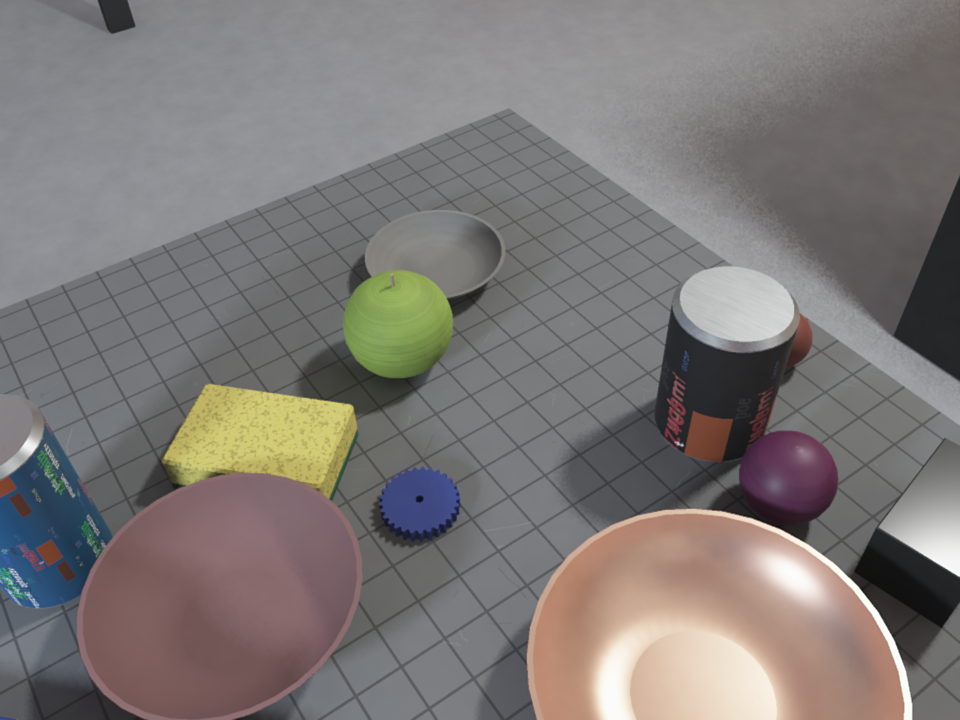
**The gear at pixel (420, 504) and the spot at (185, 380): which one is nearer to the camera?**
The gear at pixel (420, 504), by the look of it.

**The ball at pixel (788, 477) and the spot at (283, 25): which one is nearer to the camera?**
The ball at pixel (788, 477), by the look of it.

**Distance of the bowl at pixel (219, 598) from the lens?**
Roughly 0.53 meters.

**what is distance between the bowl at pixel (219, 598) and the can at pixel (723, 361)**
0.32 meters

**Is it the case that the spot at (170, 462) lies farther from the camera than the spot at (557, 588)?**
yes

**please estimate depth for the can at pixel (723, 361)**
Approximately 0.52 meters.

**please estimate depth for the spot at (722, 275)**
It's 0.55 meters away.

